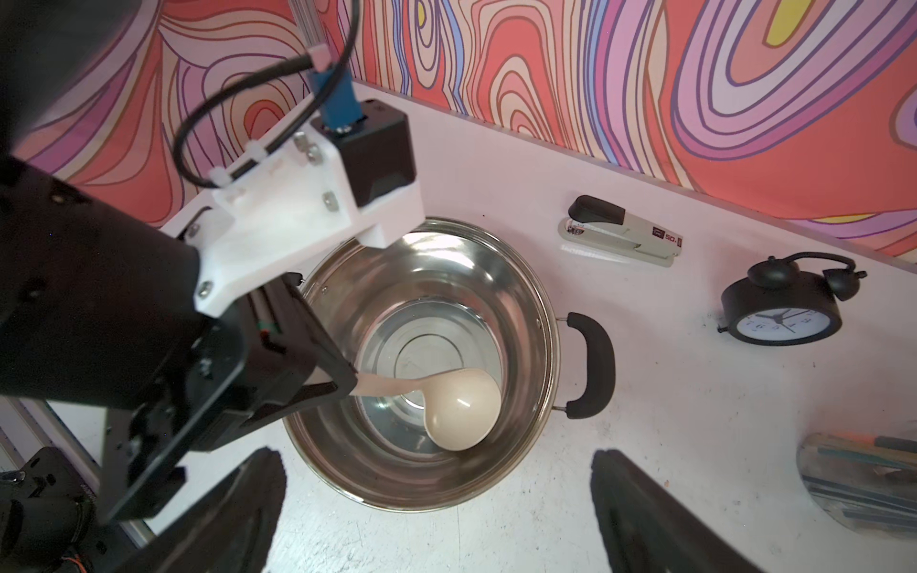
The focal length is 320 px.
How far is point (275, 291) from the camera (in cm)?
12.8
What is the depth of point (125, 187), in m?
0.525
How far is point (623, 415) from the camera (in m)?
0.362
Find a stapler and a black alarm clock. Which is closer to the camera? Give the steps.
Stapler: at (620, 233), depth ≈ 43.0 cm
Black alarm clock: at (783, 312), depth ≈ 33.3 cm
Compare the depths: 33.3 < 43.0
Answer: black alarm clock
